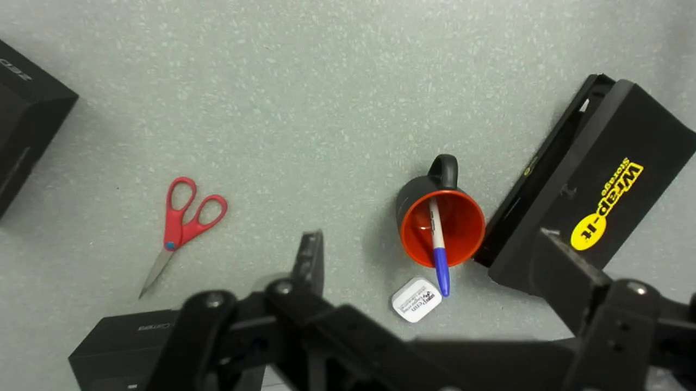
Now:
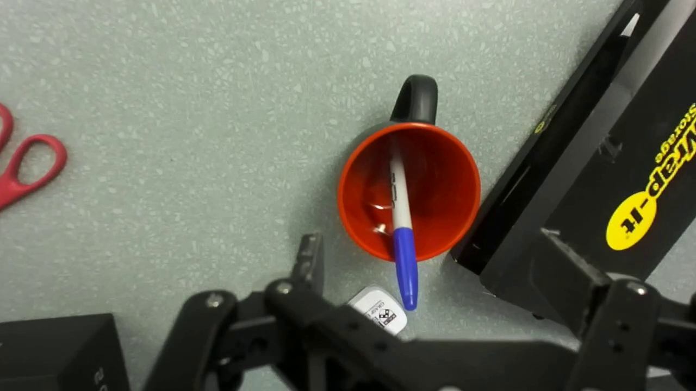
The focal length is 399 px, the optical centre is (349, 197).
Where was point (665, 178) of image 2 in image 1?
[610, 203]
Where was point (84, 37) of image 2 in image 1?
[238, 136]
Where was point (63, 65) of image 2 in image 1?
[225, 153]
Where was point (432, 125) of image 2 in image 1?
[454, 190]
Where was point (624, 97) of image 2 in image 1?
[575, 161]
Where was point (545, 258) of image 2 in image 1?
on the gripper
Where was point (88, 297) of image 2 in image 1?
[239, 290]
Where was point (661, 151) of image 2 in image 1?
[605, 188]
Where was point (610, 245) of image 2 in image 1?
[574, 247]
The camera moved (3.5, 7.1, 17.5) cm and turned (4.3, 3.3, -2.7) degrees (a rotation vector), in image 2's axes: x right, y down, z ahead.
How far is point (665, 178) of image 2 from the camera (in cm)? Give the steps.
In image 1: (610, 203)
Lens distortion: small
With the camera's turn undone = (610, 203) rotated by (-4.3, -3.3, 2.7) degrees = (578, 244)
Shift in x = 578 − 665 = -87 px
Pixels from centre = 578 − 349 = 229 px
Depth = (focal length × move right − pixels from centre × move ahead) / shift = (399 × 3.5 − 229 × 17.5) / (-87) = (1396.5 − 4007.5) / (-87) = -2611 / (-87) = 30.0 cm
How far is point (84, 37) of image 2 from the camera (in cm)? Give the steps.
In image 1: (238, 136)
Lens distortion: small
With the camera's turn undone = (238, 136) rotated by (-4.3, -3.3, 2.7) degrees = (216, 160)
Shift in x = 216 − 84 = 132 px
Pixels from centre = 216 − 349 = -133 px
Depth = (focal length × move right − pixels from centre × move ahead) / shift = (399 × 3.5 − (-133) × 17.5) / 132 = (1396.5 − (-2327.5)) / 132 = 3724 / 132 = 28.2 cm
